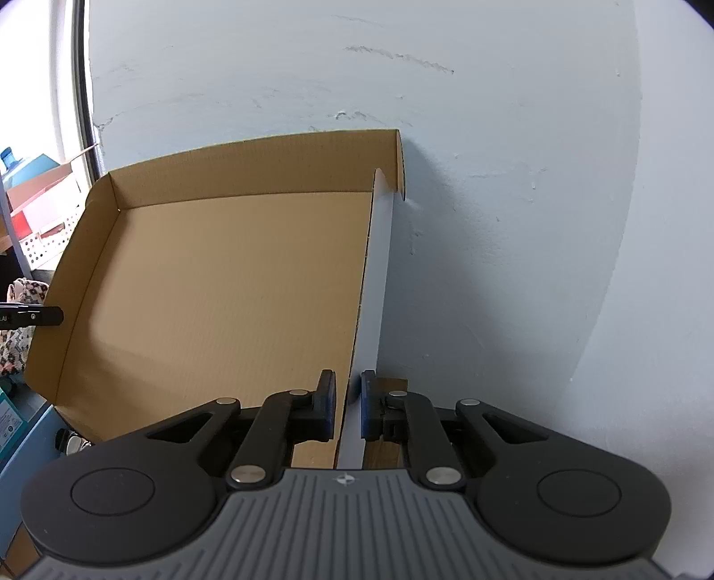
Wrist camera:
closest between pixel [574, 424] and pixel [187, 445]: Pixel [187, 445].
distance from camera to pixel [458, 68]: 192 millimeters.
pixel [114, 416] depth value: 219 millimeters.
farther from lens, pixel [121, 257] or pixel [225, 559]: Pixel [121, 257].
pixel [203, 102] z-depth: 252 millimeters.
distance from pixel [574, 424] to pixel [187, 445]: 379 millimeters.
